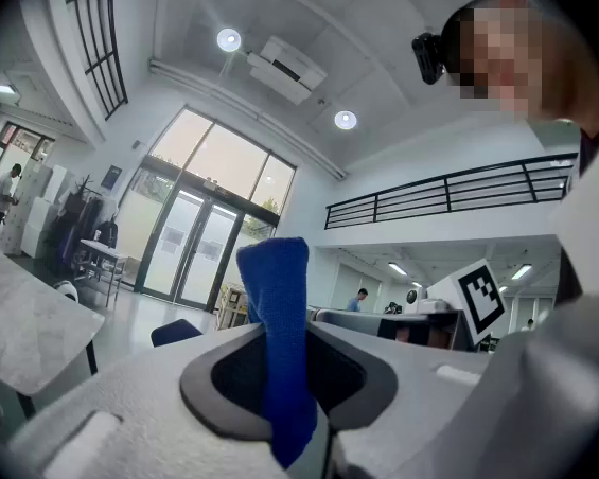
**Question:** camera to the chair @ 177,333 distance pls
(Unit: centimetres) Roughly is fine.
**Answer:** Around 69 centimetres.

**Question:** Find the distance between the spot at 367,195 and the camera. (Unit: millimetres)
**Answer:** Around 3638 millimetres.

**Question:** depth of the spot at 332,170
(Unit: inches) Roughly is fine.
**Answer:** Around 180 inches.

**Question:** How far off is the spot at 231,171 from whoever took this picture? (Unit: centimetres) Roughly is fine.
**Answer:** Around 351 centimetres.

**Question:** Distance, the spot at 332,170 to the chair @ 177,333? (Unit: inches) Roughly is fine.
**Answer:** Around 196 inches.

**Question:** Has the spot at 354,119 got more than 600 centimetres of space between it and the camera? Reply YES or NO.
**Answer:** NO.

